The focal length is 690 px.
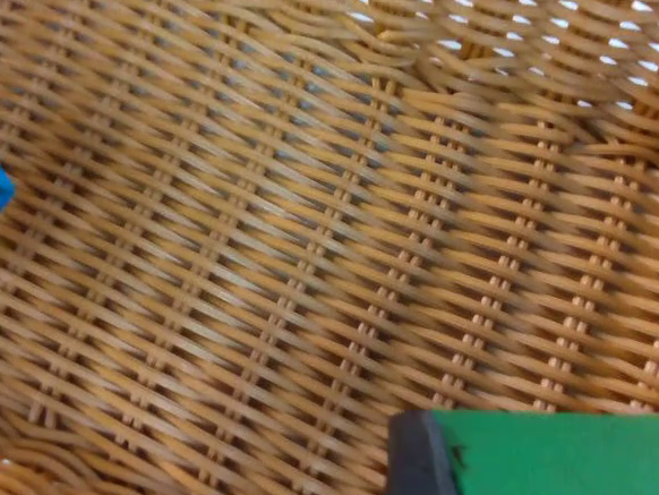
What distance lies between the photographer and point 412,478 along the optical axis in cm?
8.9

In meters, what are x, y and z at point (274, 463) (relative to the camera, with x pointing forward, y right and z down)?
(0.173, -0.014, 0.055)

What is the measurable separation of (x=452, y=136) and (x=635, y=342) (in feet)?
0.231

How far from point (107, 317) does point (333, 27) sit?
10.2cm

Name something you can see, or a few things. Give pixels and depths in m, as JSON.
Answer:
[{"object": "green cube", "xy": [555, 471], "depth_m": 0.090}]

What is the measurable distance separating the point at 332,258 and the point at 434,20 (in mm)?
67

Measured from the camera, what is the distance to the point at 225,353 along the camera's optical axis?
0.595 ft

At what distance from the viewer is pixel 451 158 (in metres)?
0.188

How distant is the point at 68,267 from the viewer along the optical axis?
191mm

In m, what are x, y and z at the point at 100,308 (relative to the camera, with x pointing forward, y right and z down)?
(0.187, -0.062, 0.017)

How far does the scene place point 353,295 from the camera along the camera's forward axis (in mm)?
183

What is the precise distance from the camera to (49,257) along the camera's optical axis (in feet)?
0.630

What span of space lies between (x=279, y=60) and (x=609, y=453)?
0.471 feet

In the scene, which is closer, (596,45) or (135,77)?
(596,45)

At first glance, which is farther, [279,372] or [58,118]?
[58,118]

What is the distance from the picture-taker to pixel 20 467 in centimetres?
16.7

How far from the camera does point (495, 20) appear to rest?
6.92 inches
